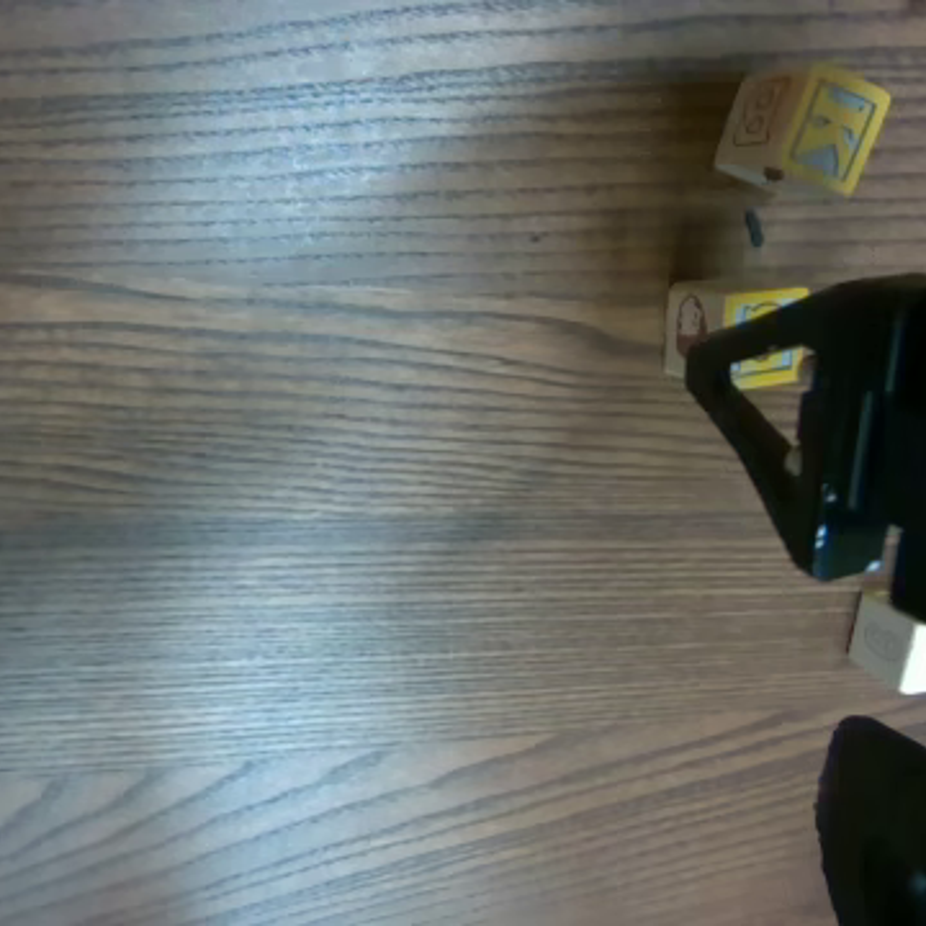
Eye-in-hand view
### From the camera's perspective on the wrist, up or down to point at the yellow-faced block at (x=808, y=114)? Use a full sentence.
The gripper, to aim squarely at the yellow-faced block at (x=808, y=114), must move in the image up.

### Is the target, the yellow-faced block at (x=808, y=114), left or right of where the fingers are? Tell me briefly.
The yellow-faced block at (x=808, y=114) lies to the gripper's right.

### By how much should the gripper move forward to bring its tips level with the yellow-faced block at (x=808, y=114)? Use a full sentence.
For the fingertips to be even with the yellow-faced block at (x=808, y=114), the arm must advance 0.184 m.

